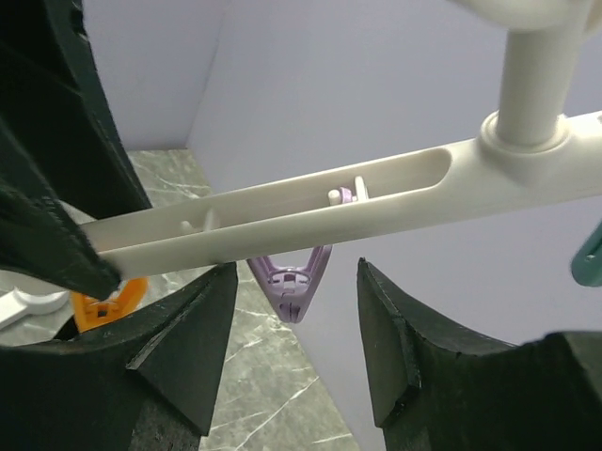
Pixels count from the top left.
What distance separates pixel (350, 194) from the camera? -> About 127 mm
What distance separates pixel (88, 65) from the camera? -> About 120 mm
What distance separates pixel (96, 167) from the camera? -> About 133 mm
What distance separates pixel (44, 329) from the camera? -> About 459 mm
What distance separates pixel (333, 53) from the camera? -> About 491 mm
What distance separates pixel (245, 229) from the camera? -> About 123 mm
